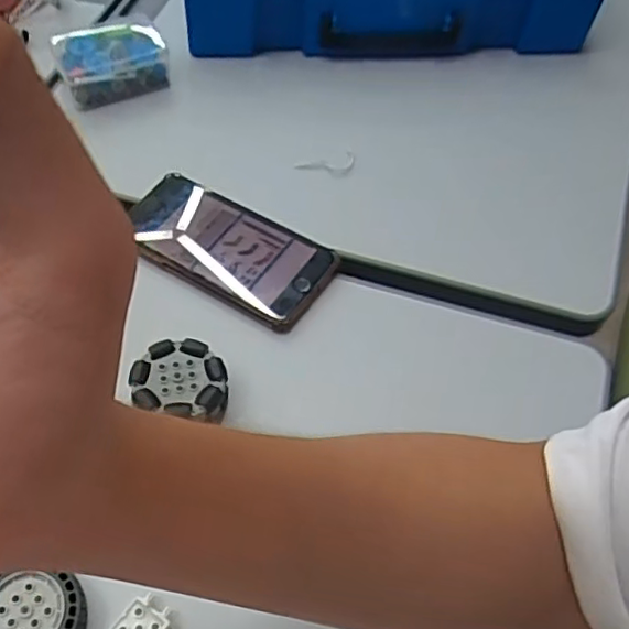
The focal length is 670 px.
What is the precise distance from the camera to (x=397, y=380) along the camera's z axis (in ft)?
1.555

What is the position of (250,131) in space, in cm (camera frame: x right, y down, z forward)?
(-6.0, -15.3, 60.0)

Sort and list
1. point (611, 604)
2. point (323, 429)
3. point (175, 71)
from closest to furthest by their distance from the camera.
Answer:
point (611, 604) → point (323, 429) → point (175, 71)

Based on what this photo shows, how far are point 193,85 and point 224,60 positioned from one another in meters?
0.039

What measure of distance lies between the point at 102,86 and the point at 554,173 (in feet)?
1.295

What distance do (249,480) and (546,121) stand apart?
1.713ft

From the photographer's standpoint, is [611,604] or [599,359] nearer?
[611,604]

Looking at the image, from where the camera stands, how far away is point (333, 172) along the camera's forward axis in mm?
574

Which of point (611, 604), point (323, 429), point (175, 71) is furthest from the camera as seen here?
point (175, 71)

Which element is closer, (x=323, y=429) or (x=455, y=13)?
(x=323, y=429)

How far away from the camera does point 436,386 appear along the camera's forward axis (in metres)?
0.478

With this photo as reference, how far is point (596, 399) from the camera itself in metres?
0.470

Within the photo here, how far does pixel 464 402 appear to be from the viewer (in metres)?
0.476

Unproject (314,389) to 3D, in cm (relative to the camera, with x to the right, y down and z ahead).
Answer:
(-0.3, 5.4, 46.2)

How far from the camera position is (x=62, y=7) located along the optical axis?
0.689m

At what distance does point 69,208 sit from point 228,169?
46.4cm

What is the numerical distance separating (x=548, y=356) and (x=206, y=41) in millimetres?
403

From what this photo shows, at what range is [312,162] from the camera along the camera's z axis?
0.576 m

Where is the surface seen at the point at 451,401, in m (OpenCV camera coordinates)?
(0.090, 0.063, 0.477)

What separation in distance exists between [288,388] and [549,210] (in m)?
0.313

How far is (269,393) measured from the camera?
451 millimetres

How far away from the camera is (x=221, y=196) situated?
1.749 feet
